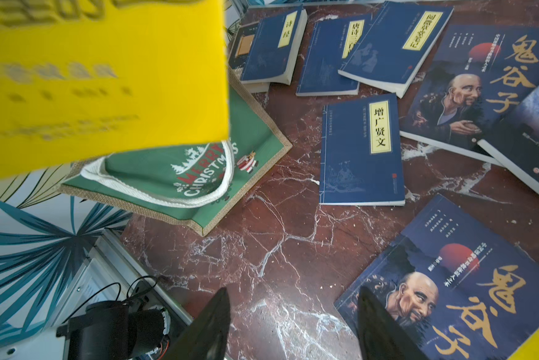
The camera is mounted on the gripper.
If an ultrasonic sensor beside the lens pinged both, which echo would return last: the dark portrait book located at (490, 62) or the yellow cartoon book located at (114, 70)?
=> The dark portrait book
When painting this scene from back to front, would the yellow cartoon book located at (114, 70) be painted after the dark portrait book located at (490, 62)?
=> Yes
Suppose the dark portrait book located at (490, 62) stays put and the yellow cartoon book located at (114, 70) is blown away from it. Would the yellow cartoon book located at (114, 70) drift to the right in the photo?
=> No
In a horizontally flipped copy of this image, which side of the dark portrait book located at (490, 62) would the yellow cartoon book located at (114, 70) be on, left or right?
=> Right
